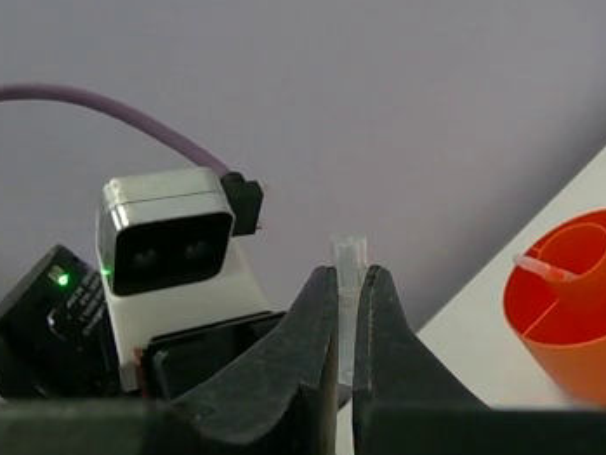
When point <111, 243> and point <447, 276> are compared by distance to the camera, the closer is point <111, 243>.
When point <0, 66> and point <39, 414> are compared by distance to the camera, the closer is point <39, 414>.
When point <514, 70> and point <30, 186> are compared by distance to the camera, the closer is point <30, 186>.
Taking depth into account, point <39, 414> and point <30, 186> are 65.7 cm apart.
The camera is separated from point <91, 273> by 32.0 cm.
